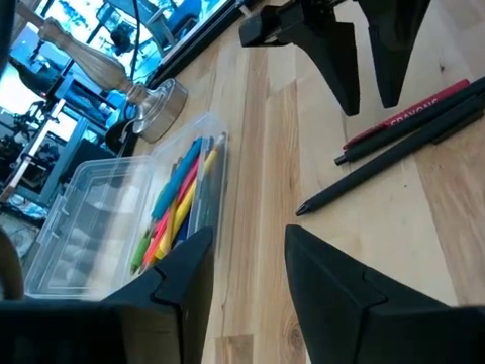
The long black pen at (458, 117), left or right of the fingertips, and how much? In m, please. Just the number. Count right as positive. 0.133
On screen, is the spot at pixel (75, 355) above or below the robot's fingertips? below
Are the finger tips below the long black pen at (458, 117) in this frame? yes
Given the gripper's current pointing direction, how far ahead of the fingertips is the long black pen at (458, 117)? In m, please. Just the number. 0.103
